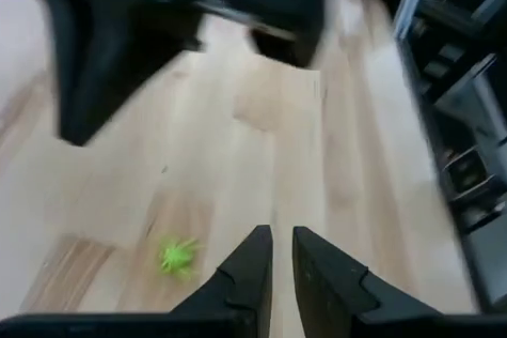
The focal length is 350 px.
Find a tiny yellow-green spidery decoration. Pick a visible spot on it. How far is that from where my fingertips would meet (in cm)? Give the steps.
Where the fingertips would meet: pixel (283, 241), depth ≈ 11.0 cm
Tiny yellow-green spidery decoration: pixel (176, 256), depth ≈ 21.6 cm
Ahead = object depth - fingertip depth = 21.6 - 11.0 = 10.6 cm
Right of the fingertips ≈ -5.7 cm
Down from the fingertips ≈ 2.8 cm
Distance = √(ahead² + right² + down²) = √(10.6² + (-5.7)² + 2.8²) = 12.4 cm
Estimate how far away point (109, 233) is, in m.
0.209
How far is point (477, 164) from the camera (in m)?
0.327
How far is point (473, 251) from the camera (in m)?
0.320
